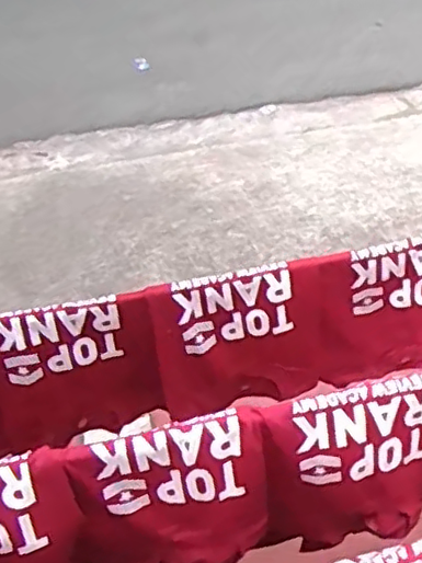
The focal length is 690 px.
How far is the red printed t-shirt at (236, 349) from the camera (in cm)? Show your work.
Edges: (156, 352), (321, 321)
Physical size ≈ 35.9 cm
Size in pixels = √((321 - 156)² + (352 - 321)²) = 168 px
Depth = focal length × physical size / size in pixels = 690 × 35.9 / 168 = 147.4 cm
